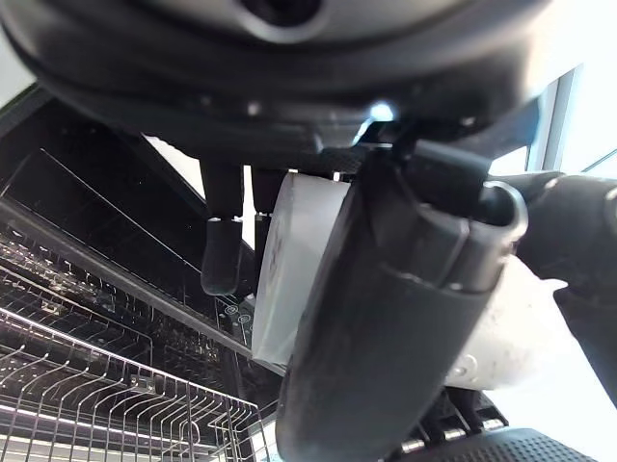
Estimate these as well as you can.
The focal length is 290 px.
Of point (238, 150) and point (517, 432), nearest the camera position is point (238, 150).
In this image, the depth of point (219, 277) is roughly 14.3 cm.
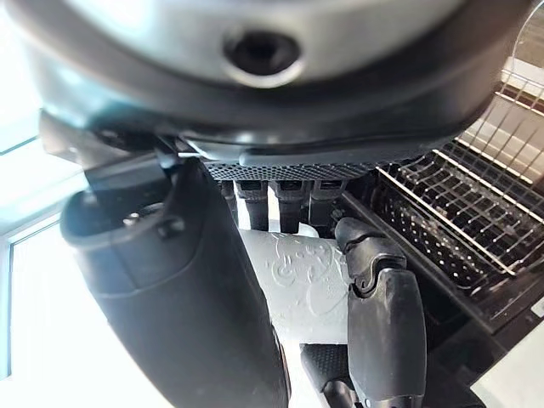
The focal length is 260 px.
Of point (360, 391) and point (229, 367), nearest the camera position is point (229, 367).
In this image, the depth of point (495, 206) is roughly 41.6 cm.
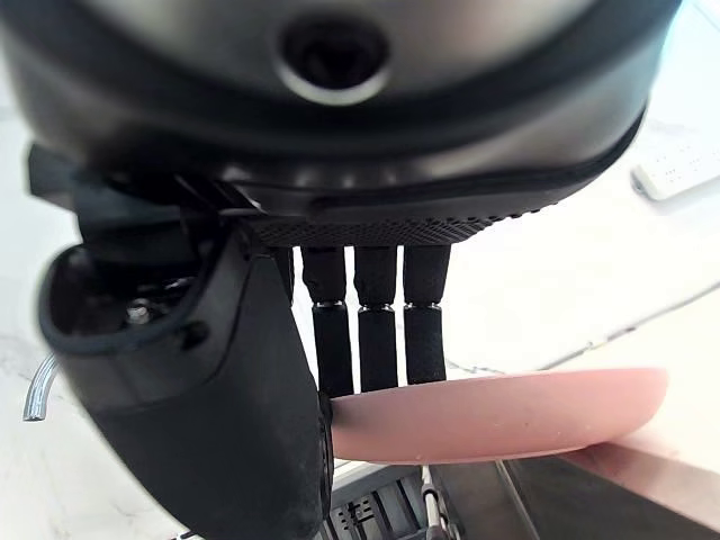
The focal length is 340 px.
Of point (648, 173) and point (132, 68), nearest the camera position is point (132, 68).
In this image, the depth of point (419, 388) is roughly 10.7 cm.
